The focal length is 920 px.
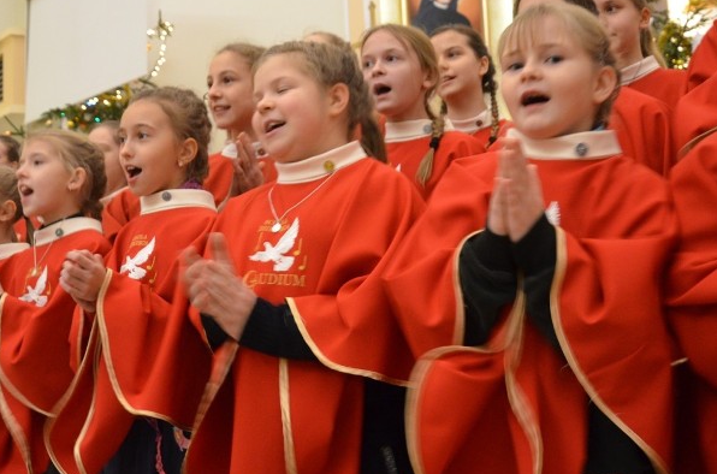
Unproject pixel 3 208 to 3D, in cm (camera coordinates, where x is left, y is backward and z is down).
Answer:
(141, -361, -11)

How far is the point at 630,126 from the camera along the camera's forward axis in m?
2.42

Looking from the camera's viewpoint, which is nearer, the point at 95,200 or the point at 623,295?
the point at 623,295

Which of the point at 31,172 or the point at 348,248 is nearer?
the point at 348,248

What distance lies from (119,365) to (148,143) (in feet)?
2.56

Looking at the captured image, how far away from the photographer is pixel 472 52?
3.53 metres

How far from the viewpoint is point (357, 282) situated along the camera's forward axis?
207 cm

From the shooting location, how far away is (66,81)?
26.6 ft

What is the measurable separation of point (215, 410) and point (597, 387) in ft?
3.33

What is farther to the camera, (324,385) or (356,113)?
(356,113)

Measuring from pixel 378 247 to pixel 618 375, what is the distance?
0.67 meters

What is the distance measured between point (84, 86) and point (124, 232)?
17.5ft

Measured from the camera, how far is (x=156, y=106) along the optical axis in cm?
296

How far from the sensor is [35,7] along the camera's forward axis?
9.02 meters

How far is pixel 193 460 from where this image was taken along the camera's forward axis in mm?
2262

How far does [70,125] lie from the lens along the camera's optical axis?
26.7 ft

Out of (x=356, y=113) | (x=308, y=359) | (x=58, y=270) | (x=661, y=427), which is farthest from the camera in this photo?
(x=58, y=270)

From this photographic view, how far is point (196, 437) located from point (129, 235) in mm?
866

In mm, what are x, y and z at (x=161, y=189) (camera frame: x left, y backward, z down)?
(636, -2958, -154)

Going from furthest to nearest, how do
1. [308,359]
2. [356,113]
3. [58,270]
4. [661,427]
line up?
[58,270], [356,113], [308,359], [661,427]

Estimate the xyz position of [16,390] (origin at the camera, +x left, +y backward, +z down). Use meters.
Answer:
(1.06, -2.84, 0.47)

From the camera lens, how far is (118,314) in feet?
8.18

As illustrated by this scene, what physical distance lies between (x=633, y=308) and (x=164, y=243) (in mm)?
1529
